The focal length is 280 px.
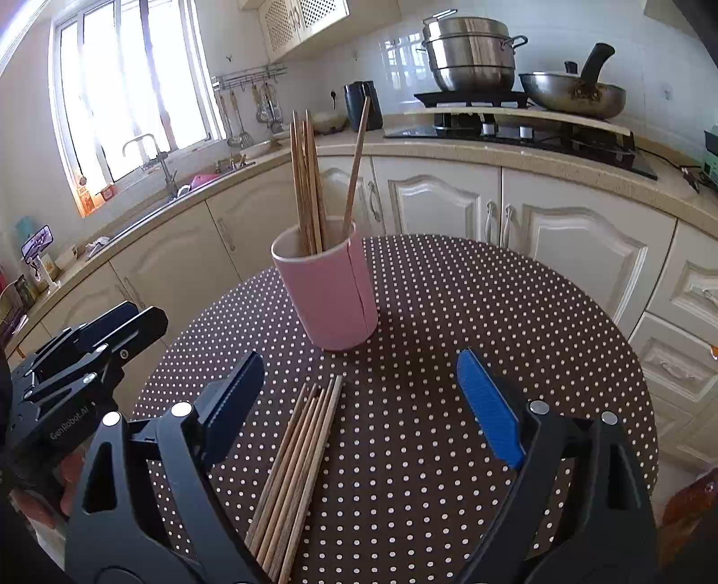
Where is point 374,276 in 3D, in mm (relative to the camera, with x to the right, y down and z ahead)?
(17, 1, 368)

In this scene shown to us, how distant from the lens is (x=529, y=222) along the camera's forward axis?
1.726ft

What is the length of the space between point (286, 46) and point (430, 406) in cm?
166.6

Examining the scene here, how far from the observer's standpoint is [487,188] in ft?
1.849

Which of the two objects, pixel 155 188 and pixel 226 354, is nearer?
pixel 226 354

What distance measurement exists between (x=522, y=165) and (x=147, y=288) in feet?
3.887

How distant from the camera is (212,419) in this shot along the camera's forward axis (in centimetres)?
6.6

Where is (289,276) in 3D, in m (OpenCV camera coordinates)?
(-0.061, 0.000, 0.232)

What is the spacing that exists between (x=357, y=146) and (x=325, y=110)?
1.673 metres

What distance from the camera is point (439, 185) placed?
0.669 meters

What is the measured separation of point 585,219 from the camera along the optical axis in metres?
0.411

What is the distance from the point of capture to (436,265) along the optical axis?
36.1 cm

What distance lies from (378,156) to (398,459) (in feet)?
2.521

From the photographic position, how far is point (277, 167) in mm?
1006

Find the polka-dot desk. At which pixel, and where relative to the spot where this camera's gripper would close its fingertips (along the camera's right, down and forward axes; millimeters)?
(470, 314), offset (115, 4, 148)

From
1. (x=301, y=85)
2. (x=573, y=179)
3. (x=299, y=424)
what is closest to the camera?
(x=299, y=424)

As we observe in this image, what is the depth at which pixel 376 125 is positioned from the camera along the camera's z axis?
107.6cm

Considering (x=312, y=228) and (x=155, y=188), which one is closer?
(x=312, y=228)
